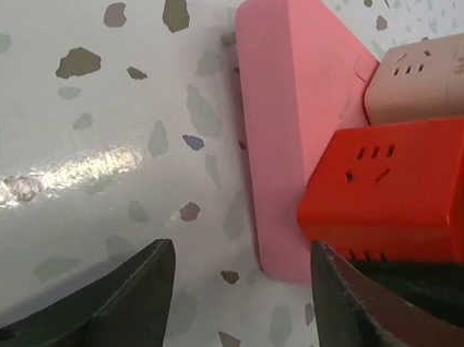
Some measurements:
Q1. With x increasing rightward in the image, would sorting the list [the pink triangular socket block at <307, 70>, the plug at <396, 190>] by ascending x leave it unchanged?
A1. yes

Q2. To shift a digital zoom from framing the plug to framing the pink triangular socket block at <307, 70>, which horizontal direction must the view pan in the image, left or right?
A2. left

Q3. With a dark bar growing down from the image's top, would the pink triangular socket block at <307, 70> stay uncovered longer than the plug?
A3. no

